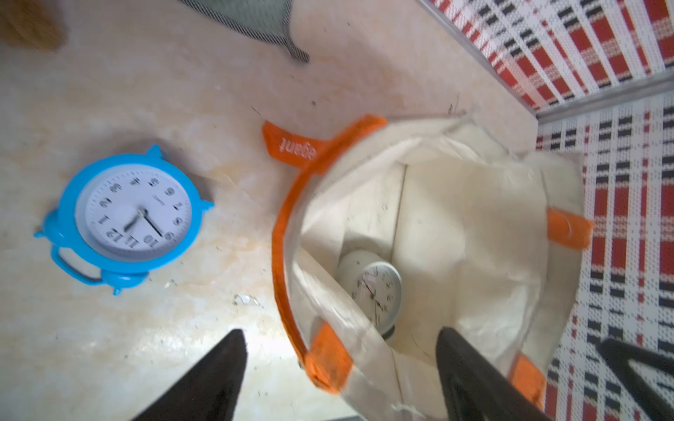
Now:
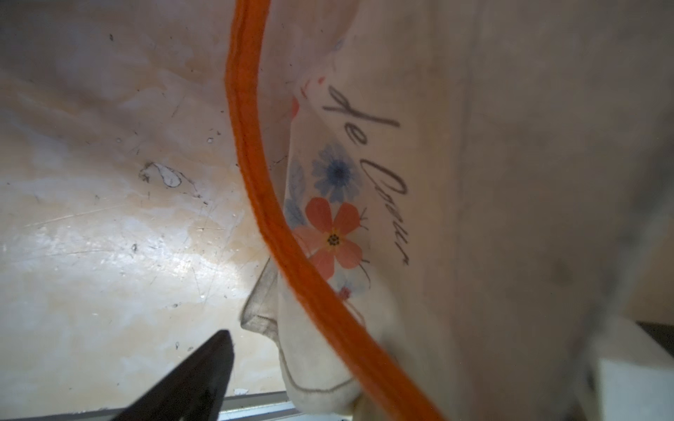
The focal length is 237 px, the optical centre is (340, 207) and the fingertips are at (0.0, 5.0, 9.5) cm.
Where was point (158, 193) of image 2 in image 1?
[241, 309]
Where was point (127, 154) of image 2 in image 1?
[227, 294]
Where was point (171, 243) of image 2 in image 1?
[249, 333]
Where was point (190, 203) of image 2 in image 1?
[255, 309]
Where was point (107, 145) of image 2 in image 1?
[219, 293]
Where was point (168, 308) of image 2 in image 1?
[252, 371]
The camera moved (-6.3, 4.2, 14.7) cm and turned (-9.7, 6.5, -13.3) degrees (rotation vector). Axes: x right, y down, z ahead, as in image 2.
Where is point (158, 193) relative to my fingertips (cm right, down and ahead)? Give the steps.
In image 1: (241, 309)
Lens distortion: small, but non-square pixels can throw off triangulation
Depth ≈ 15.0 cm
Right of the camera = (x - centre x) · depth / focal length = (158 - 340) · 15.0 / 237 = -11.5 cm
Down from the camera = (y - centre y) · depth / focal length = (193 - 207) · 15.0 / 237 = -0.9 cm
From the fingertips = (right, down, depth) - fingertips = (-11.5, -0.9, 15.0) - (0.0, 5.0, 9.5) = (-11.5, -5.9, 5.5) cm
Between the fingers? no
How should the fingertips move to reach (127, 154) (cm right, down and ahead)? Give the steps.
In image 1: (227, 294)
Lens distortion: small, but non-square pixels can throw off triangulation
Depth ≈ 13.7 cm
Right of the camera ≈ -12.4 cm
Down from the camera ≈ -2.9 cm
From the fingertips = (right, down, depth) - fingertips = (-12.4, -2.9, 13.7) - (0.0, 5.0, 9.5) = (-12.4, -7.9, 4.2) cm
Between the fingers? no
